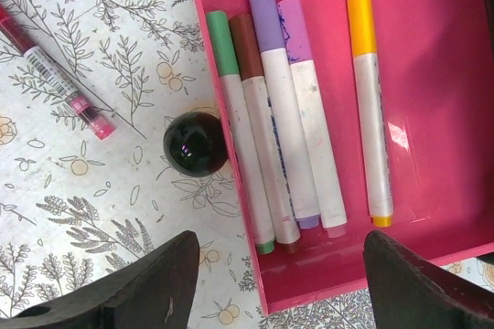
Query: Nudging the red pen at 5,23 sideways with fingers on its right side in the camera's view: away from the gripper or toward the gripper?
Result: away from the gripper
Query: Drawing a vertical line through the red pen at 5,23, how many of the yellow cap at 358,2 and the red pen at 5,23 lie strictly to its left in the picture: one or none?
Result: none
